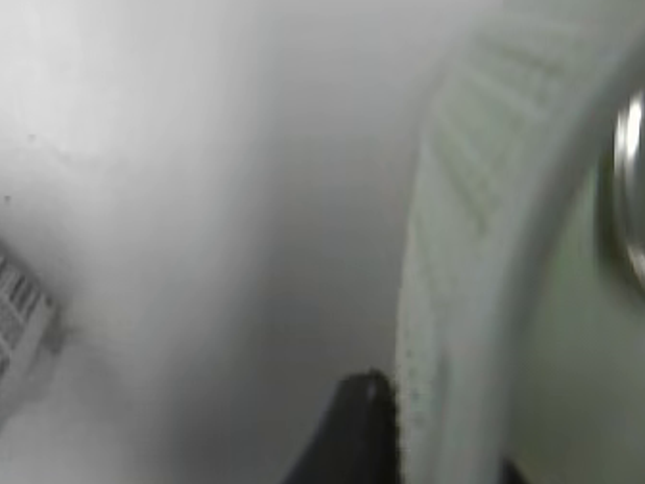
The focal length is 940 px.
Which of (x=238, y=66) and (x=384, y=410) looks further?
(x=238, y=66)

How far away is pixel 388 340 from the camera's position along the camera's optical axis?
206mm

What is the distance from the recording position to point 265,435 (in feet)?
0.682

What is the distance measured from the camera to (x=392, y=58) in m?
0.193

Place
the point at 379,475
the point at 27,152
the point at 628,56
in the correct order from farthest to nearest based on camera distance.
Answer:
the point at 27,152, the point at 628,56, the point at 379,475

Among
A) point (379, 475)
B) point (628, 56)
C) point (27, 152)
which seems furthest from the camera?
point (27, 152)

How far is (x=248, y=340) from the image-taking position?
0.203m

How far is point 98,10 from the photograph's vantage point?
7.26 inches

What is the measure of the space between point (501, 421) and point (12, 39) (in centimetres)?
11.9

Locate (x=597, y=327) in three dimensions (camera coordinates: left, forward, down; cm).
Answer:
(-5.3, 17.9, 1.6)

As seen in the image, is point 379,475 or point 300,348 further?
point 300,348

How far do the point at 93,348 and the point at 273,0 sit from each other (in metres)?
0.080

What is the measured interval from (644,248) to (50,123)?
0.117m

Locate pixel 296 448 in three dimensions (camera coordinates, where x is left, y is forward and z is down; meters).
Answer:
(0.006, 0.209, 0.045)

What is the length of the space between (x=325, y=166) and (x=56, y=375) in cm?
7.0

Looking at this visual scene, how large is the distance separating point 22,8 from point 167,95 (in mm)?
31

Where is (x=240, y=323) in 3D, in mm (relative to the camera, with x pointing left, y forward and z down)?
(17, 202, 17)

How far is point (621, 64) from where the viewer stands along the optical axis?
0.165m

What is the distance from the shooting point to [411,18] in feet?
0.627

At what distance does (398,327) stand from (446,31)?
64mm

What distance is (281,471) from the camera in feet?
0.690

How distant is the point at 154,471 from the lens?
0.679 feet
